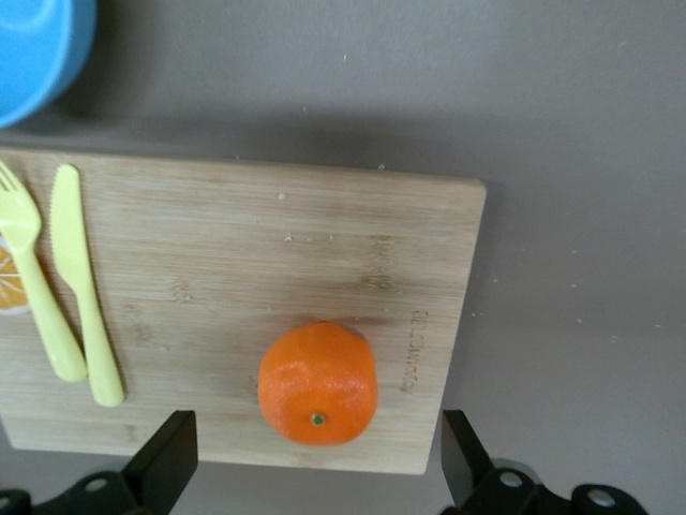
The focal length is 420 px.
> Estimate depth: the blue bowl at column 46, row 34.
19.8 centimetres.
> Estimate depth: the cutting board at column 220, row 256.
25.3 centimetres.
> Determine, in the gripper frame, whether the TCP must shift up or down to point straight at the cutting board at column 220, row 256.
Up.
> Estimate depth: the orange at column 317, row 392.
22.6 centimetres.
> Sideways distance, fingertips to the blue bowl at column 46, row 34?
Left 13.4 centimetres.
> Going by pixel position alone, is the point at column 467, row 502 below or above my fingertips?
Below.
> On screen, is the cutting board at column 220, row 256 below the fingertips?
No.
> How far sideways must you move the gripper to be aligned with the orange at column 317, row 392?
Left 0.5 centimetres.
